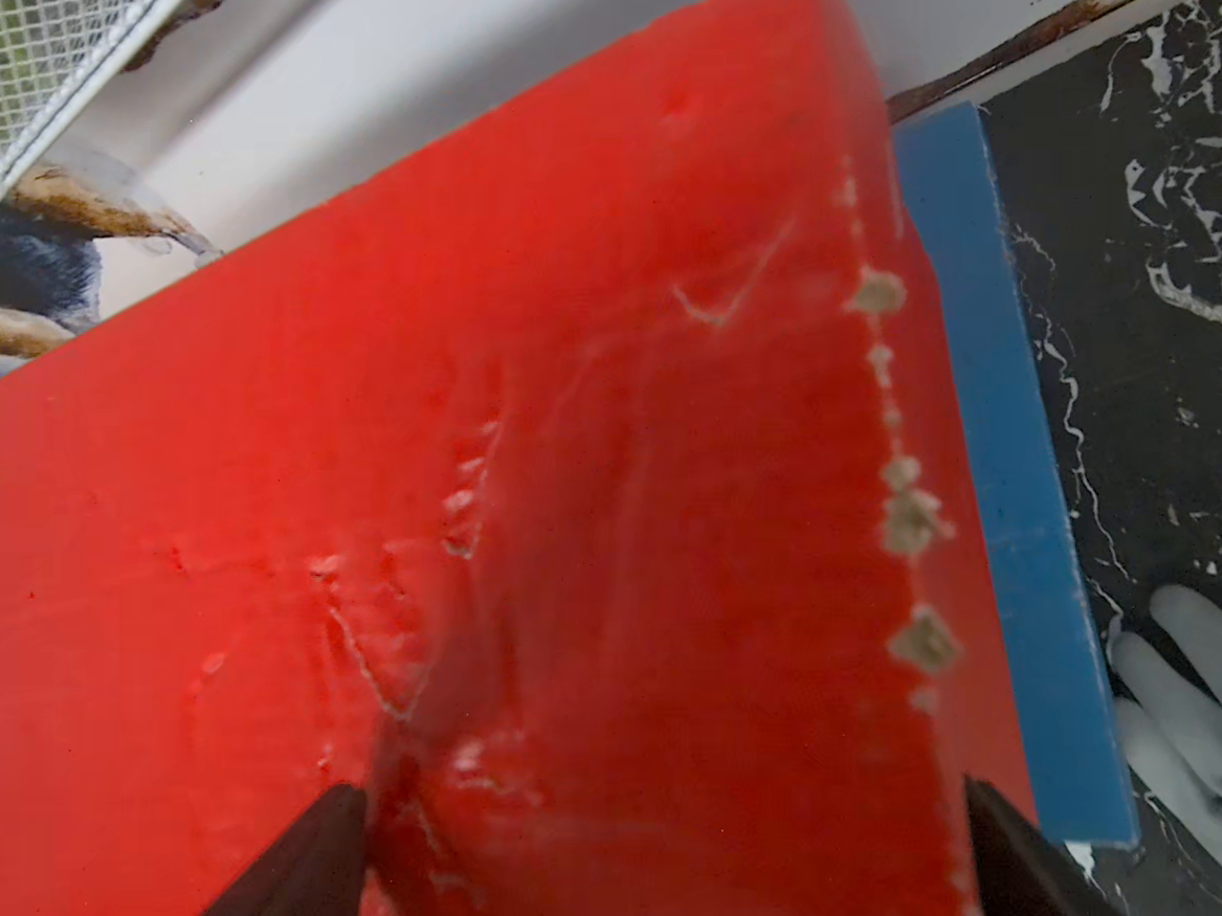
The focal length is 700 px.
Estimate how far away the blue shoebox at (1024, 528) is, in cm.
23.1
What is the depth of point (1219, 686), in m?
0.27
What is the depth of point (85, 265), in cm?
51.0
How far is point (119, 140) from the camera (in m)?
0.42
